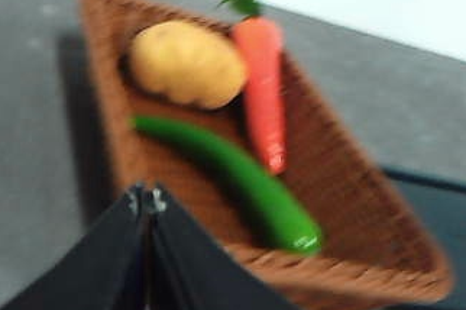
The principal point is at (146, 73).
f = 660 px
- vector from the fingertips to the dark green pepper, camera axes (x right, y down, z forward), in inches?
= (2.2, 1.6, 11.8)
